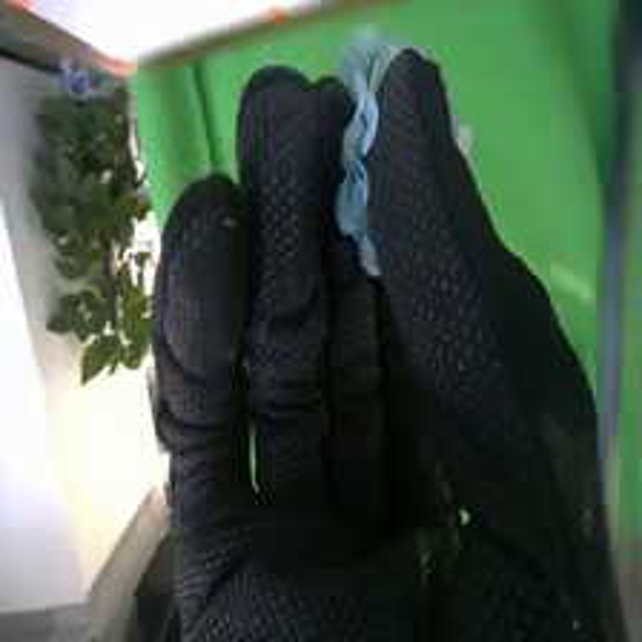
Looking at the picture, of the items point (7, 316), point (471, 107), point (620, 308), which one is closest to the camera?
point (620, 308)

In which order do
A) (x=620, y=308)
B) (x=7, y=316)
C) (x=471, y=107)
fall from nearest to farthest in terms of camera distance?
(x=620, y=308) < (x=471, y=107) < (x=7, y=316)

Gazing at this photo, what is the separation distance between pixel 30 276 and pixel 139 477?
136.2cm

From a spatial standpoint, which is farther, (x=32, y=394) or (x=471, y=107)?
(x=32, y=394)

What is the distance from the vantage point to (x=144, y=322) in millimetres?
2802

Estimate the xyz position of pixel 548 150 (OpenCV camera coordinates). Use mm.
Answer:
(753, -317, 1076)

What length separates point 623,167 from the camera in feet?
1.12

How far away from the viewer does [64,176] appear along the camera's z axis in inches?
91.90

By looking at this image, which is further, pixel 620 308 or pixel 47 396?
pixel 47 396

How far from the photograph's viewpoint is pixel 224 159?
1.19 meters

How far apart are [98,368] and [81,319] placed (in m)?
0.26

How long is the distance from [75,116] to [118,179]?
0.34 meters

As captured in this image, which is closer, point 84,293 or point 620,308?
point 620,308

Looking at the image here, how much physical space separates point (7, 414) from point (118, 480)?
829 millimetres

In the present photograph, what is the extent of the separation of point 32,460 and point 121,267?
3.183 feet

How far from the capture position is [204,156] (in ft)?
3.90

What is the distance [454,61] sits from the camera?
3.701 ft

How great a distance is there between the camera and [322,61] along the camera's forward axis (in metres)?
1.15

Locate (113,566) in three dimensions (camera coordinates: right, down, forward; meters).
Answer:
(-1.800, 1.188, 2.738)

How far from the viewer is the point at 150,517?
3.17 metres

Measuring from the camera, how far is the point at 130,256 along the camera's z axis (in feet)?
8.80

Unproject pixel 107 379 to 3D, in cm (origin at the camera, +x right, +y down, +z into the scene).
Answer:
(-184.3, 29.2, 273.3)

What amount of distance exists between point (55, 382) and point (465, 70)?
2813 millimetres
